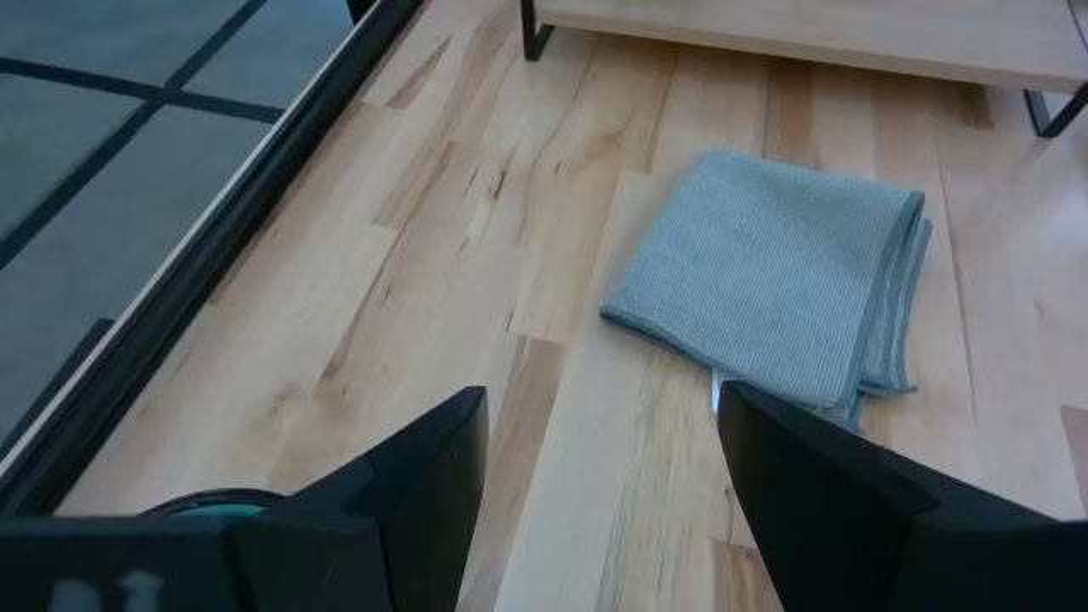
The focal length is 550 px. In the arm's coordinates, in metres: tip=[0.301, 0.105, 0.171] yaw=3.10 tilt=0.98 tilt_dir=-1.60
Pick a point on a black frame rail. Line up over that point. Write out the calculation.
Black frame rail: pixel (58, 451)
Where the gripper would land: (582, 581)
Offset right in the picture ≈ -0.264 m
Offset up in the picture ≈ 0.057 m
Picture right, in the arm's axes = (cos(yaw), sin(yaw)) = (cos(3.10), sin(3.10)) = (-0.999, 0.042)
Picture up, in the arm's axes = (-sin(yaw), cos(yaw)) = (-0.042, -0.999)
Move = offset right × picture right + offset up × picture up = -0.264 × (-0.999, 0.042) + 0.057 × (-0.042, -0.999) = (0.261, -0.068) m
Goal = tip + move = (0.301, 0.105) + (0.261, -0.068) = (0.562, 0.037) m
Distance to move = √(0.261² + (-0.068)²) = 0.270 m
Lined up before the move (within 0.02 m)? 0.270 ≥ 0.02, so no
